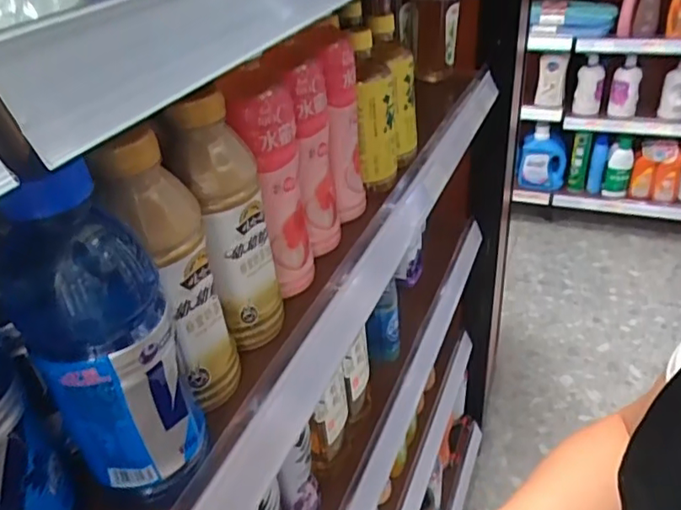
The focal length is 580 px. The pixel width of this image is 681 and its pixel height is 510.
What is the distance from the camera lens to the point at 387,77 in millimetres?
582

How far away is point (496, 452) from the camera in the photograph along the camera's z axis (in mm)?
1513

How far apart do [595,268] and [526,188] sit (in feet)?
1.20

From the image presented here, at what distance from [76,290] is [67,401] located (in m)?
0.06

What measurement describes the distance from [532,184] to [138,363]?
195.7cm

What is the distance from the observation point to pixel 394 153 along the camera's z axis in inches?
25.20

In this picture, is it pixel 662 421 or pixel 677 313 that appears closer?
pixel 662 421

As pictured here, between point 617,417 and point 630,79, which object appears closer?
point 617,417

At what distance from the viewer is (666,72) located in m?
1.68

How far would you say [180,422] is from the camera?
329 mm

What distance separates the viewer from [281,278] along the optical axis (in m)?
0.49

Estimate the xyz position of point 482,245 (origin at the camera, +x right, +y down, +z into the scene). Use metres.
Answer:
(0.275, -0.019, 1.119)

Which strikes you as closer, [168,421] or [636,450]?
[636,450]

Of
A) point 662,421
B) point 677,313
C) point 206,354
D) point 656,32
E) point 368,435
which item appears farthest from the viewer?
point 677,313

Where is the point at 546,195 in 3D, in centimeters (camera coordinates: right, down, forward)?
(73.4, -21.2, 205.9)

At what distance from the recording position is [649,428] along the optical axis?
10.74 inches

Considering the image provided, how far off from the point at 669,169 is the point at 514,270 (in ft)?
1.88

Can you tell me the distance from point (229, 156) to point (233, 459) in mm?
214

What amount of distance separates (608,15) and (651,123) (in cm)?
37.9

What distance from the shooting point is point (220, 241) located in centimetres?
39.6

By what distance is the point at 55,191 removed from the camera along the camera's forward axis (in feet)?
0.81

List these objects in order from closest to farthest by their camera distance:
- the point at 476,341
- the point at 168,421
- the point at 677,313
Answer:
the point at 168,421, the point at 476,341, the point at 677,313

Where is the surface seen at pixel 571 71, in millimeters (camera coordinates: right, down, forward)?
(700, -555, 1749)
